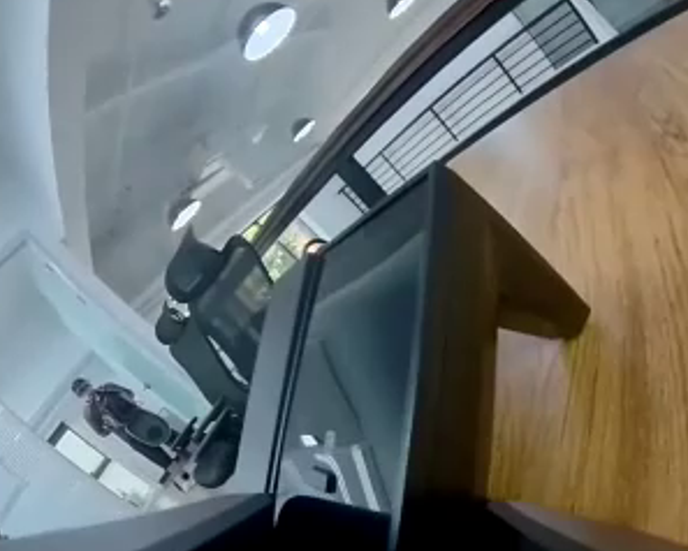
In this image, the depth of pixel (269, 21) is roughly 246.0 cm.
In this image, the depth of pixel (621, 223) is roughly 16.8 cm.
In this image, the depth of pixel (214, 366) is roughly 181.4 cm.
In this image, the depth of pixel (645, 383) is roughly 9.4 cm.
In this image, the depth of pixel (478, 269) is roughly 11.2 cm.
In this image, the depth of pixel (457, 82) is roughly 563.8 cm.
